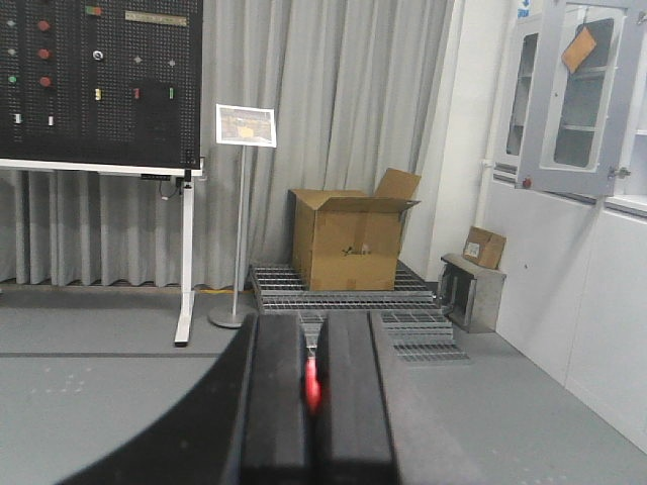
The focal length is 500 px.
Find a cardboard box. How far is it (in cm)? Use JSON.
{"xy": [347, 229], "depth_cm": 257.6}
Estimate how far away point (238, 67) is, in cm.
281.3
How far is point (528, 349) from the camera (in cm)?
257.8
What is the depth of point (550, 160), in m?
2.084
